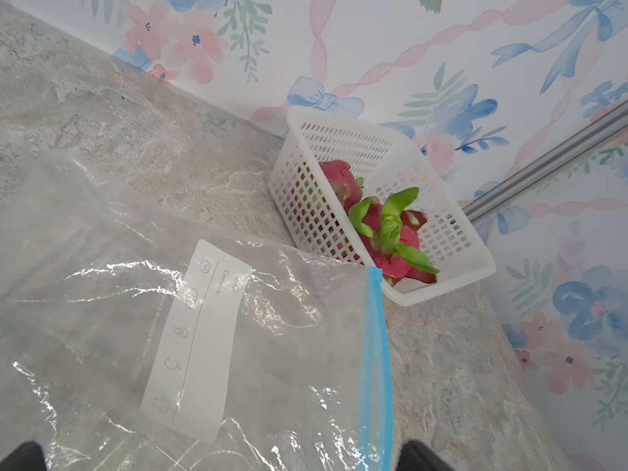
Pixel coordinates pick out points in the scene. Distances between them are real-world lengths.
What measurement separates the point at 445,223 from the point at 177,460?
21.73 inches

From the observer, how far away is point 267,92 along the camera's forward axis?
1.945ft

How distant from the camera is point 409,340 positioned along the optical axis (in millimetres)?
576

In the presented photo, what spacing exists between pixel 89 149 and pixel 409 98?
0.53 meters

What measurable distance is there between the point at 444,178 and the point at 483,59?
255 millimetres

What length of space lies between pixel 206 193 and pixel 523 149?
692mm

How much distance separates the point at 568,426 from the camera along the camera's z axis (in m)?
0.78

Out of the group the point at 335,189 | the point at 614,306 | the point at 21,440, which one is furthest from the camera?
the point at 614,306

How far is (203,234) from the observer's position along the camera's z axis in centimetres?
39.4

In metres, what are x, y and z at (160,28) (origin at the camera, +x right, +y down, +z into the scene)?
(-0.205, -0.260, 0.467)

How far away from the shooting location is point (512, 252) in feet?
2.98

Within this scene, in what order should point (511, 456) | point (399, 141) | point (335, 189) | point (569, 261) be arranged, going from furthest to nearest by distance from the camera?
point (569, 261)
point (399, 141)
point (511, 456)
point (335, 189)

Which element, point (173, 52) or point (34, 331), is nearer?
point (34, 331)

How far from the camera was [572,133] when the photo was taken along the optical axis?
86.3 centimetres

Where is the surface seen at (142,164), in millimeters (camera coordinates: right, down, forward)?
(-193, -75, 384)

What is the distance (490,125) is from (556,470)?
54.7 centimetres

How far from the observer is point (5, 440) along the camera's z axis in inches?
7.51

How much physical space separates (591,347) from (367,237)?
0.57 meters

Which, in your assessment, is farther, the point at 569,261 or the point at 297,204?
the point at 569,261

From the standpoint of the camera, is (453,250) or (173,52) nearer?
(173,52)

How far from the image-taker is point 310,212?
460 mm

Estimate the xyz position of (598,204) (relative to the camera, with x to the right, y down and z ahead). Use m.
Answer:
(0.504, -0.052, 0.830)

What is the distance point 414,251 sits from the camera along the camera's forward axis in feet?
1.45
